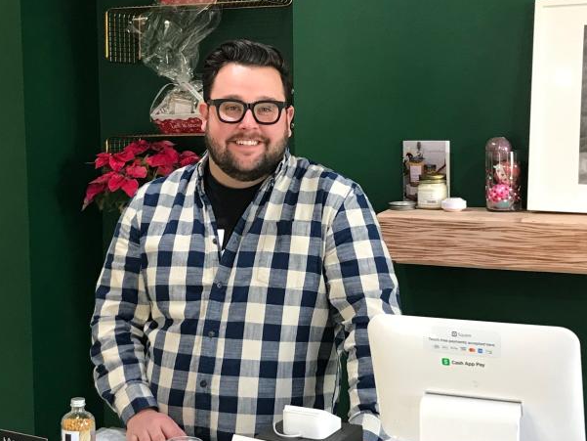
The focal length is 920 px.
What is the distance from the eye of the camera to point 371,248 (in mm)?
2195

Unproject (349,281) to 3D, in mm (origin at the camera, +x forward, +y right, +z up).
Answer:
(2163, 130, -141)

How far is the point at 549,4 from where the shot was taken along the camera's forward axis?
2.82 meters

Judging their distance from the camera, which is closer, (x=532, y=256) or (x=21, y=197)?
(x=532, y=256)

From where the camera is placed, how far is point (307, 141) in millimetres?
3232

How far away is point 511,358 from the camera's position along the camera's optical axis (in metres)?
1.53

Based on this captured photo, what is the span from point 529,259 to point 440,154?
1.61 feet

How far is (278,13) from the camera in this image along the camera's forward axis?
375 cm

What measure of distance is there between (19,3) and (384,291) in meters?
2.21

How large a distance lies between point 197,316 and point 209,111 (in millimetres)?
502

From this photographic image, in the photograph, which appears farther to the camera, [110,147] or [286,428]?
[110,147]

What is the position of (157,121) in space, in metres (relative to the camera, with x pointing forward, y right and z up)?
(3.71, -0.55, 0.40)

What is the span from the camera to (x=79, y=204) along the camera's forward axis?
401 centimetres

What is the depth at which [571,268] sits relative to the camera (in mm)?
2693

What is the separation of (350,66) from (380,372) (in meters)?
1.70

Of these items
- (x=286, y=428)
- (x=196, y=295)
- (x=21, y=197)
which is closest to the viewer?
(x=286, y=428)

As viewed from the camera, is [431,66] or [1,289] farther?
[1,289]

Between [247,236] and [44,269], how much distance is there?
183cm

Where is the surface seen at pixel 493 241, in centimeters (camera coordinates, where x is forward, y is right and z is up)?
(277, 60, -6)

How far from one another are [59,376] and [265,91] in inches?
85.0

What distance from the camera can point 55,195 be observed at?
152 inches

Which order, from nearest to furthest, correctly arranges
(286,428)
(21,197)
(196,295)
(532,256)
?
1. (286,428)
2. (196,295)
3. (532,256)
4. (21,197)

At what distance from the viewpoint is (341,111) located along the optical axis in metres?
3.17
